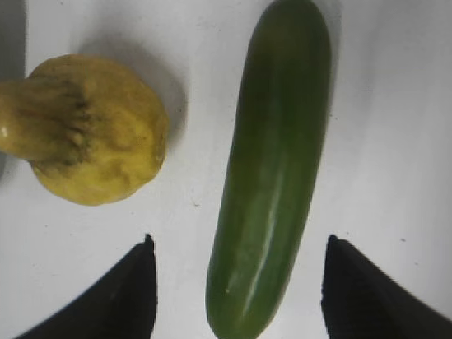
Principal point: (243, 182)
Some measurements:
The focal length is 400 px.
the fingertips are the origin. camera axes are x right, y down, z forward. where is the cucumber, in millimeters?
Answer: 19, -64, 50
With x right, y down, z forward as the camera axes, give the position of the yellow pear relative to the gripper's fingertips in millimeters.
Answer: -65, -51, 45
